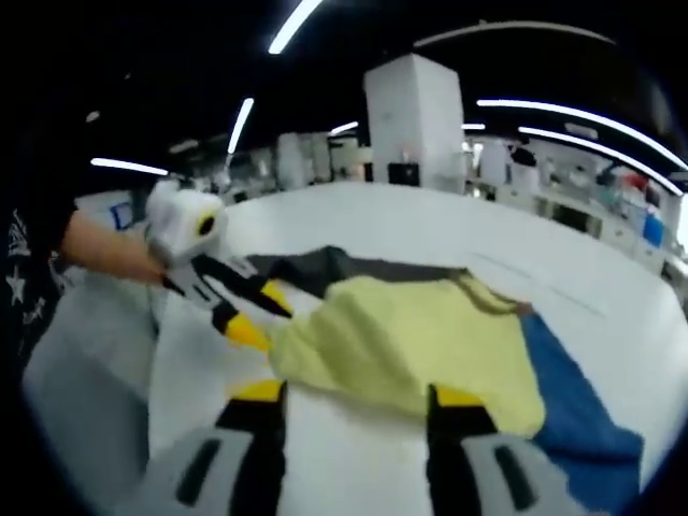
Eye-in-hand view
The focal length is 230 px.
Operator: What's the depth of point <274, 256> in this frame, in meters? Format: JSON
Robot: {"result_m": 0.465}
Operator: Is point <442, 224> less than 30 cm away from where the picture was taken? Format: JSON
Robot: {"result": false}
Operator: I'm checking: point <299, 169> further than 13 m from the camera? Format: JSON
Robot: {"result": false}
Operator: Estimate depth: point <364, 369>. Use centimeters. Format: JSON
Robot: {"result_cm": 15.8}
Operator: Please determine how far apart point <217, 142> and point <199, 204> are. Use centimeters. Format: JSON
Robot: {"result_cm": 599.1}
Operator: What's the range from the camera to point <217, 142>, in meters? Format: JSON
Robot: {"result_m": 4.041}
